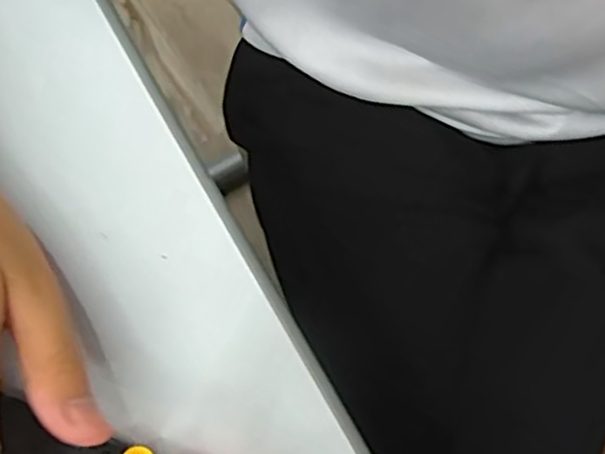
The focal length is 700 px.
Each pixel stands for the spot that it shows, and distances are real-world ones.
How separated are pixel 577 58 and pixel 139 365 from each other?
22.9 centimetres

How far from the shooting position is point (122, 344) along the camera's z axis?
0.273 meters

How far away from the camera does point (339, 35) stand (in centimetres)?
37.4

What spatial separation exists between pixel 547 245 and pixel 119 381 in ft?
0.813

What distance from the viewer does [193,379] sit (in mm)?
269

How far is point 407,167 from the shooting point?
0.460 m

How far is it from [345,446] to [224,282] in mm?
80

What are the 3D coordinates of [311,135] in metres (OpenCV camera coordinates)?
(0.006, -0.060, 0.471)

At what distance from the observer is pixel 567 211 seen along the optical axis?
0.400 metres

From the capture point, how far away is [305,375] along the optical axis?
271 mm

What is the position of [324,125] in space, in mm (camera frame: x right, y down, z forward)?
(15, -67, 473)

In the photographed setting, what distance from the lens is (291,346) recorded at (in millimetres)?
274

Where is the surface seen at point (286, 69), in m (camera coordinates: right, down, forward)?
(-0.011, -0.106, 0.481)

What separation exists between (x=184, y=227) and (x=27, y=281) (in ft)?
0.233

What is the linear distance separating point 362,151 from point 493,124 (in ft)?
0.322

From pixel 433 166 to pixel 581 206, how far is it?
0.318 feet

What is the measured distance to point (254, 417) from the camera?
266 millimetres

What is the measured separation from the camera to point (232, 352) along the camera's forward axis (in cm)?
27.2
